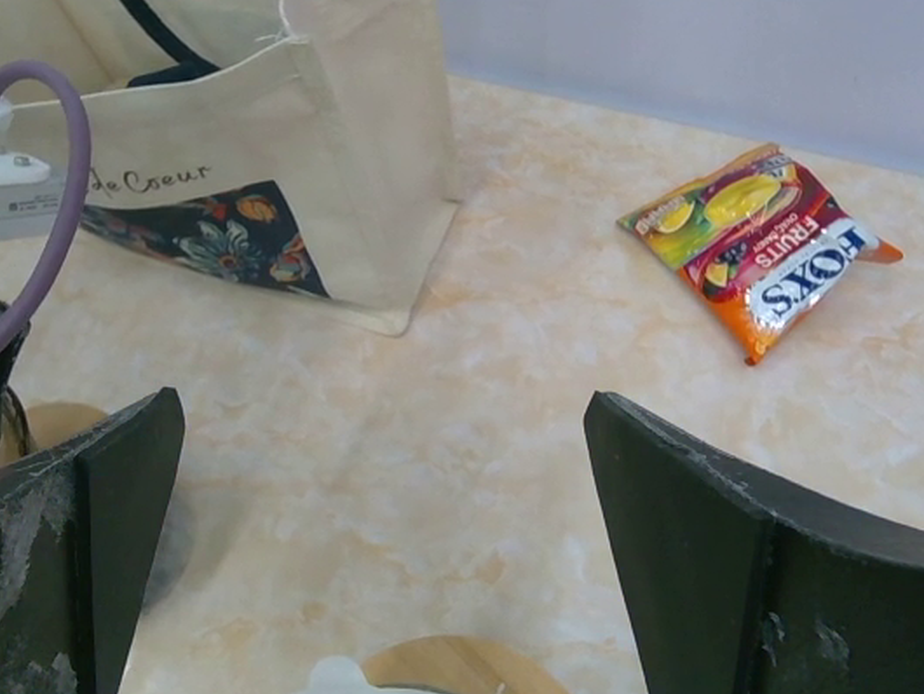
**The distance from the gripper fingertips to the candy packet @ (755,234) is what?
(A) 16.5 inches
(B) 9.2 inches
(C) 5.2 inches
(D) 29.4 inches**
A

